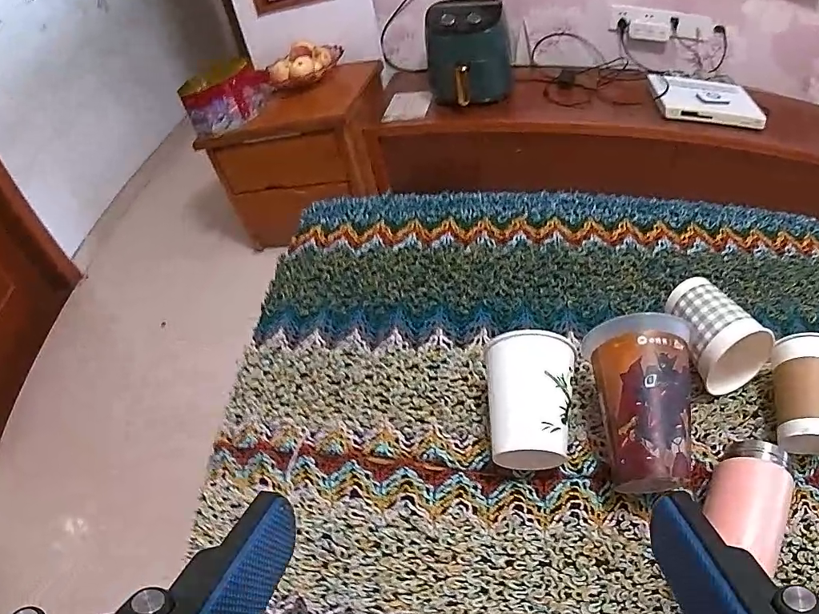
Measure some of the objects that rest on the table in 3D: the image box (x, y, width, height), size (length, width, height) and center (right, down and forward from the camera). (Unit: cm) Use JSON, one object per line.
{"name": "brown patterned plastic cup", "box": [581, 313, 112, 181], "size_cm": [11.3, 7.8, 8.0], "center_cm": [16.0, 7.6, 31.3]}
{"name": "white paper cup", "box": [484, 330, 92, 141], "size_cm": [8.7, 6.1, 7.0], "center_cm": [8.7, 7.5, 34.0]}

